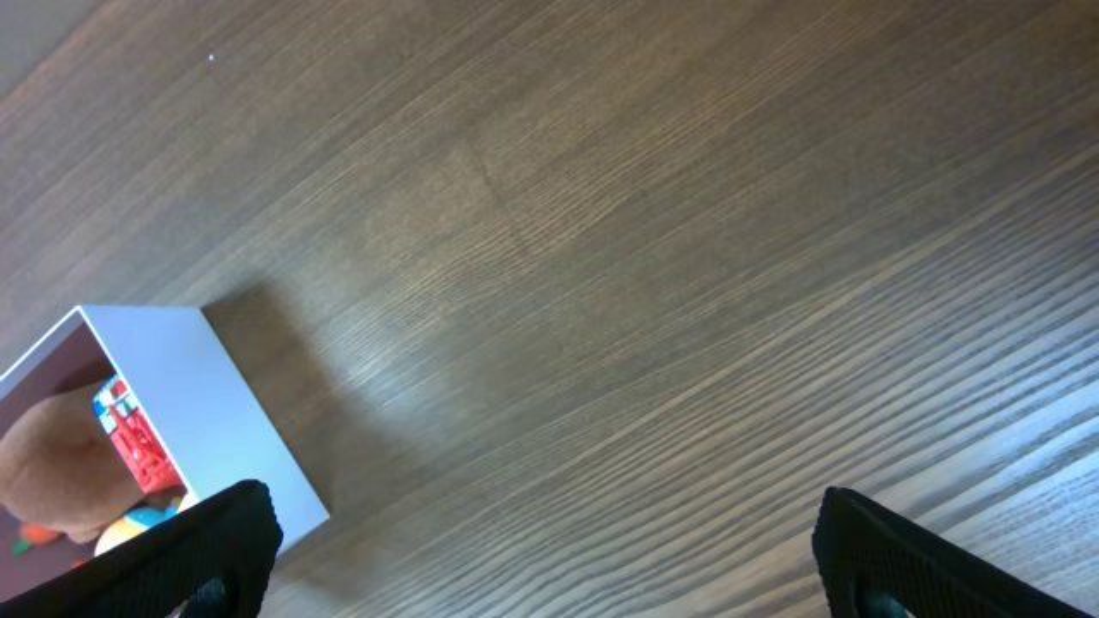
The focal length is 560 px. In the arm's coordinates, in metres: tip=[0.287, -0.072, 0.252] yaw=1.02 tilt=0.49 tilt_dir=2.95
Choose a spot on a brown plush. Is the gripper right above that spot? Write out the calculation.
Brown plush: at (71, 490)
Spot straight below the gripper: (624, 375)
Error right in the image ~ -0.351 m
Error up in the image ~ -0.077 m
Image right, in the arm's axes = (cos(yaw), sin(yaw)) = (cos(1.02), sin(1.02)) = (0.523, 0.852)
Image up, in the arm's axes = (-sin(yaw), cos(yaw)) = (-0.852, 0.523)
Move = error right * image right + error up * image up = -0.351 * (0.523, 0.852) + (-0.077) * (-0.852, 0.523) = (-0.118, -0.339) m
New position = tip + move = (0.287, -0.072) + (-0.118, -0.339) = (0.169, -0.411) m
Length of the move = sqrt((-0.118)**2 + (-0.339)**2) = 0.359 m
Lined up (within 0.02 m)? 0.359 >= 0.02, so no
